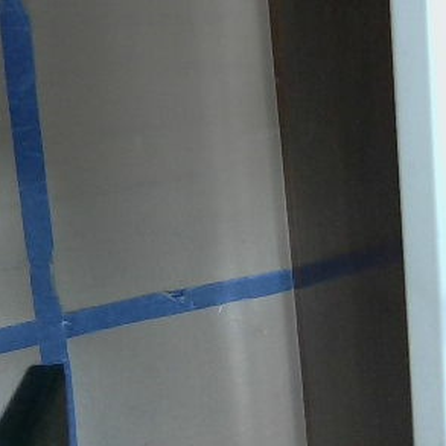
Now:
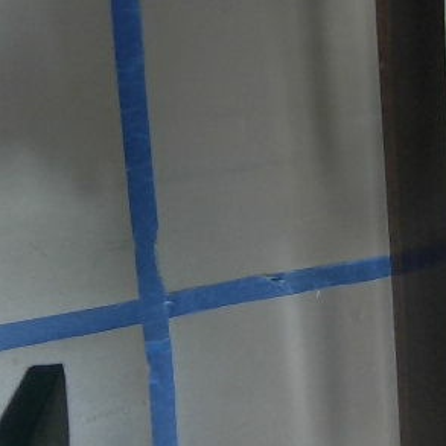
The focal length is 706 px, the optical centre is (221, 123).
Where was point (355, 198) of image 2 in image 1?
[254, 213]
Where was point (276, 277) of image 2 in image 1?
[177, 294]
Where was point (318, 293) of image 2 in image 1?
[220, 308]
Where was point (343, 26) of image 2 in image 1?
[237, 44]
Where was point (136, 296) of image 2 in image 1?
[32, 317]
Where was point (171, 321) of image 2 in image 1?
[69, 342]
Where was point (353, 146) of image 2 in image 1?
[251, 162]
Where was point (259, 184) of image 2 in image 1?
[157, 202]
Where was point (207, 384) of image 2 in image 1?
[109, 404]
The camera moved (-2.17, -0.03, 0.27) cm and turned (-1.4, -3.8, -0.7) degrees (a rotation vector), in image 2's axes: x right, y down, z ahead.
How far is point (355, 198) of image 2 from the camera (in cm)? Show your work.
Same point in image 1: (254, 213)
Lens distortion: small
With the camera's turn undone = (254, 213) rotated by (1.4, 3.8, 0.7) degrees = (300, 197)
Parallax in x = 300 − 355 = -55 px
Pixels from centre = 300 − 221 = 79 px
Depth = (focal length × move right − pixels from centre × move ahead) ÷ parallax = (706 × (-2.17) − 79 × 0.27) ÷ (-55) = (-1532.02 − 21.33) ÷ (-55) = -1553.35 ÷ (-55) = 28.2 cm
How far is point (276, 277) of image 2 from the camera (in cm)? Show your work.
Same point in image 1: (177, 294)
Lens distortion: small
With the camera's turn undone = (177, 294) rotated by (1.4, 3.8, 0.7) degrees = (222, 275)
Parallax in x = 222 − 276 = -54 px
Pixels from centre = 222 − 221 = 1 px
Depth = (focal length × move right − pixels from centre × move ahead) ÷ parallax = (706 × (-2.17) − 1 × 0.27) ÷ (-54) = (-1532.02 − 0.27) ÷ (-54) = -1532.29 ÷ (-54) = 28.4 cm
